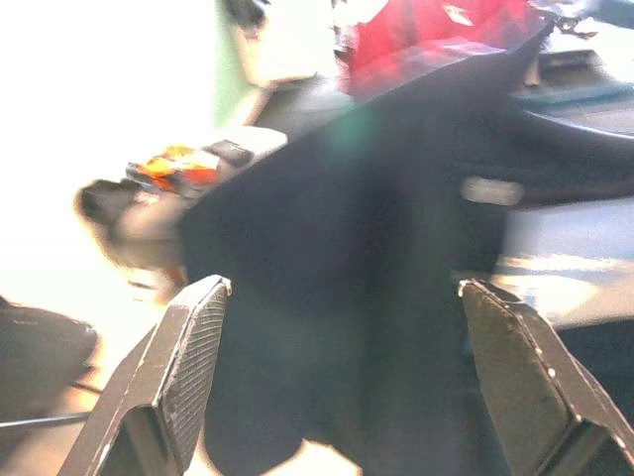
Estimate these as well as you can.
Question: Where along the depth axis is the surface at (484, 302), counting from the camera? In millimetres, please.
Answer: 97

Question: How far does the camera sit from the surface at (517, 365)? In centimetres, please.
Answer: 8

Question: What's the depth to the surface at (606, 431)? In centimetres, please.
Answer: 6

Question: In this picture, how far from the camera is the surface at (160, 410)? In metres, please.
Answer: 0.07

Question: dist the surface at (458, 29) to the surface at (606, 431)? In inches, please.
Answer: 39

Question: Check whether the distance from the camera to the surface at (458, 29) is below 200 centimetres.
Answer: Yes.

